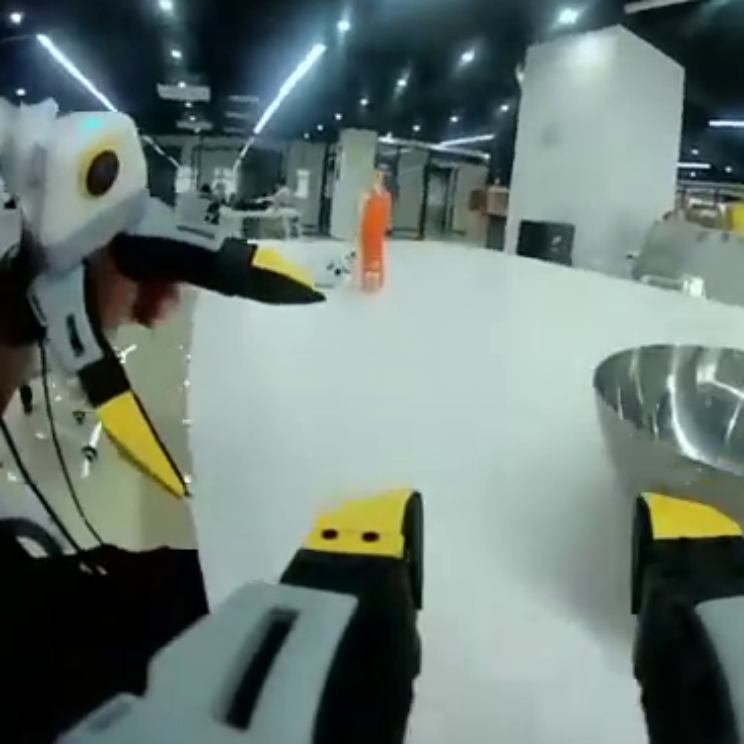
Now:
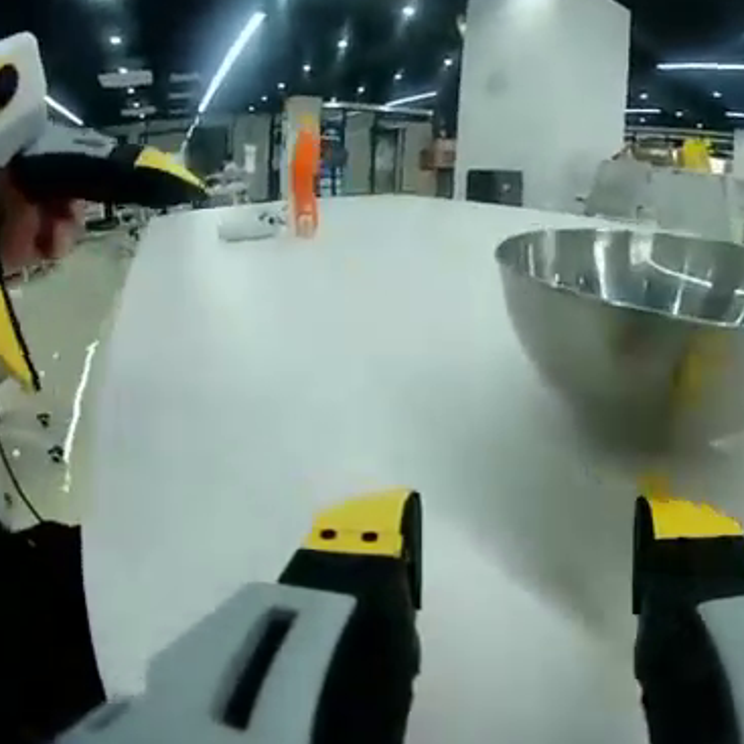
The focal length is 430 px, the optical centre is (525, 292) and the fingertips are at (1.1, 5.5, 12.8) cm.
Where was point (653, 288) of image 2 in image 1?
[715, 408]
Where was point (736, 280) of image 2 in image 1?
out of view
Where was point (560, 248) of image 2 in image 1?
[643, 366]
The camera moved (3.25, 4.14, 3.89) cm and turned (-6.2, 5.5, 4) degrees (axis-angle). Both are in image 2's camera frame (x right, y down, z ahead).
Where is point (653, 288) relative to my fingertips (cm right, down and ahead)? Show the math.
Match in image 1: (715, 408)
Lens distortion: too large to triangulate
Depth ≈ 25.2 cm
Right of the camera ≈ 7.7 cm
Down from the camera ≈ -0.2 cm
From the fingertips = (right, down, depth) − fingertips = (7.7, -0.2, 25.2) − (1.1, 5.5, 12.8) = (6.6, -5.7, 12.4) cm
Would closing now pinch that exact spot? no
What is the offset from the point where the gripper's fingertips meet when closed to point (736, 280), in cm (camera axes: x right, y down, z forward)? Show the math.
Match in image 1: out of view, so can't triangulate
Depth ≈ 23.5 cm
Right of the camera ≈ 12.6 cm
Down from the camera ≈ -0.7 cm
From the fingertips = (right, down, depth) − fingertips = (12.6, -0.7, 23.5) − (1.1, 5.5, 12.8) = (11.5, -6.2, 10.7) cm
Would closing now pinch that exact spot? no
